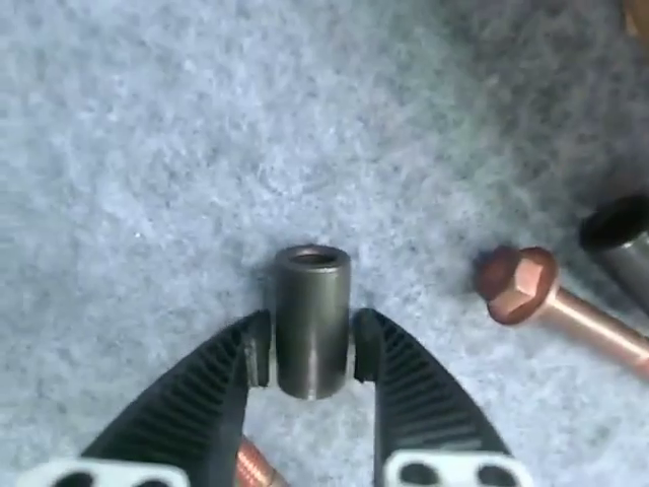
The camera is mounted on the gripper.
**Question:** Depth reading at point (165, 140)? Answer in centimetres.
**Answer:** About 11.4 cm

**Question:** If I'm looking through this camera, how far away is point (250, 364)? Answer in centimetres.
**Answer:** About 11.0 cm

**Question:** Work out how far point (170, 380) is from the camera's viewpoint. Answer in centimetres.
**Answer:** About 9.7 cm

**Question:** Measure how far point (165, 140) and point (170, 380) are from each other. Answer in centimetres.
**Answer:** About 5.7 cm

